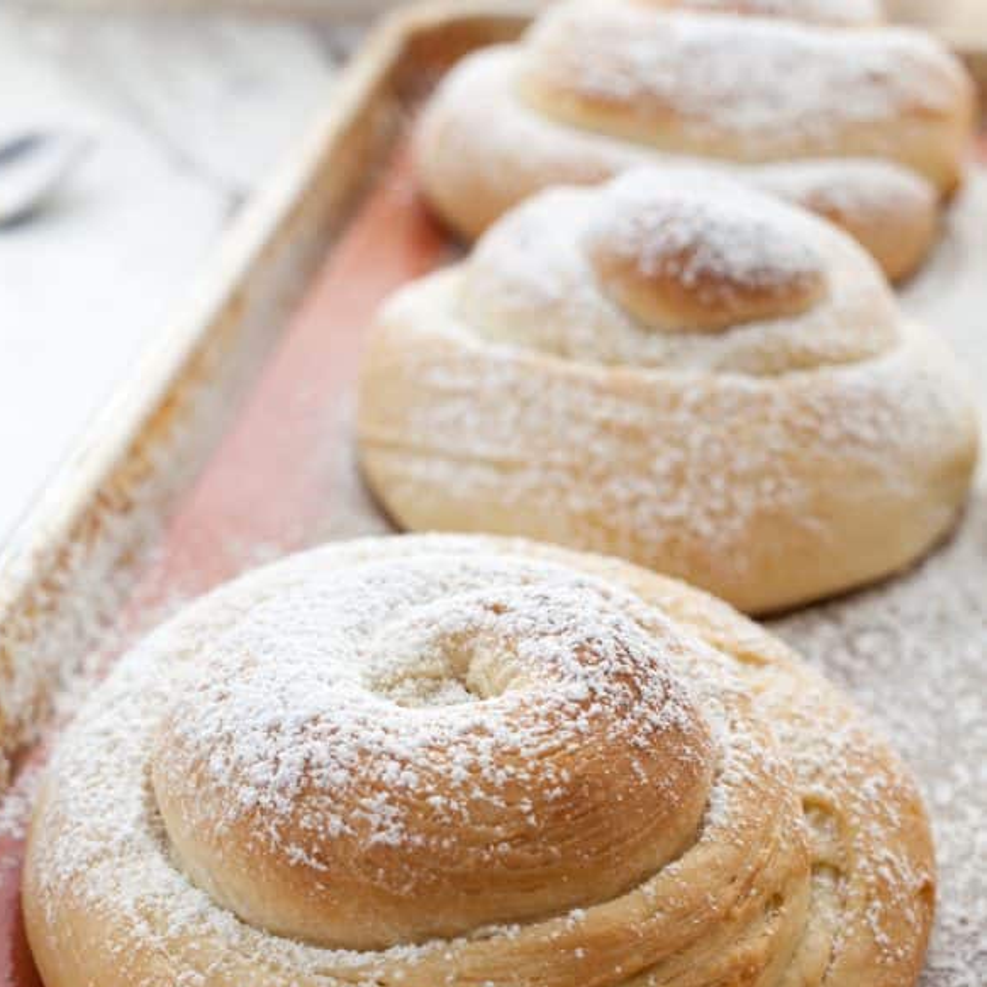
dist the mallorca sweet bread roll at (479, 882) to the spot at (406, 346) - 18 cm
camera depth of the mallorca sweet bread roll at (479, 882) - 38 cm
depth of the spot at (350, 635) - 41 cm
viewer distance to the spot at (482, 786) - 38 cm
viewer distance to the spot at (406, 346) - 53 cm
